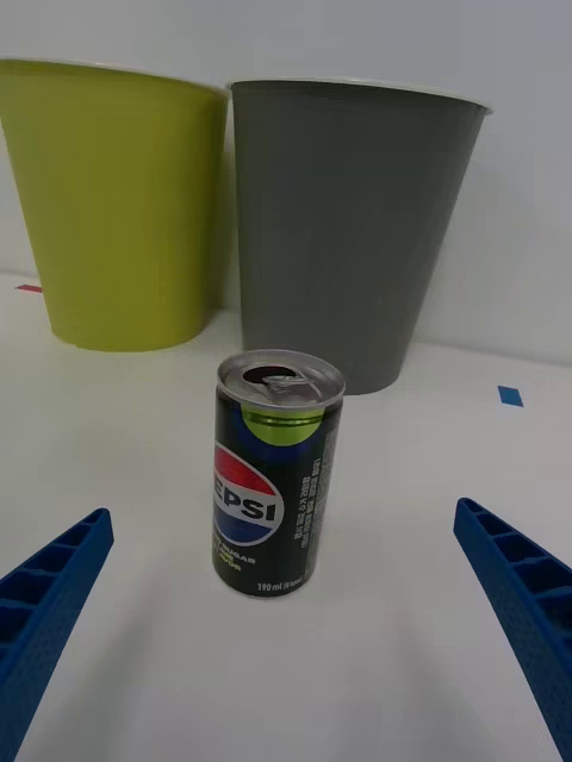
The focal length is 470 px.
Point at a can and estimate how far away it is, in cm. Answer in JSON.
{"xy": [277, 430], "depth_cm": 17.2}
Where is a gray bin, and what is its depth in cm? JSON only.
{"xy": [342, 220], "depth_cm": 32.5}
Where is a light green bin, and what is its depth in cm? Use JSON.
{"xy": [118, 203], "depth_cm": 37.5}
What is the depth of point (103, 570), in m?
0.22
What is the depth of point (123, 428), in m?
0.33
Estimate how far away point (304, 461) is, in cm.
18.0
